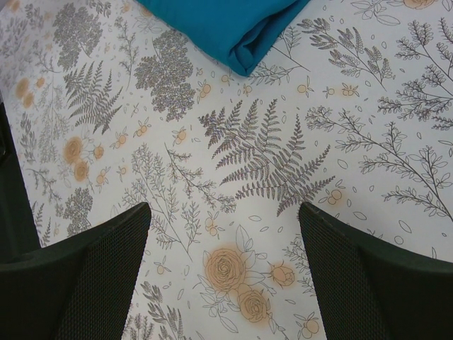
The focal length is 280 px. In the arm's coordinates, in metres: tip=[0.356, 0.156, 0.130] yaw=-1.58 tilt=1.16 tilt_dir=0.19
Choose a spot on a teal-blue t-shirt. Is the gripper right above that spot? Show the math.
Teal-blue t-shirt: pixel (226, 25)
Where the gripper would land: (280, 222)
Error right in the image ≈ -0.033 m
Error up in the image ≈ 0.191 m
Image right, in the arm's axes = (cos(yaw), sin(yaw)) = (cos(-1.58), sin(-1.58)) = (-0.009, -1.000)
Image up, in the arm's axes = (-sin(yaw), cos(yaw)) = (1.000, -0.009)
Move = error right × image right + error up × image up = -0.033 × (-0.009, -1.000) + 0.191 × (1.000, -0.009) = (0.191, 0.031) m
Target = tip + move = (0.356, 0.156) + (0.191, 0.031) = (0.547, 0.187) m
Length of the move = √(0.191² + 0.031²) = 0.193 m
Lined up (within 0.02 m)? 0.193 ≥ 0.02, so no
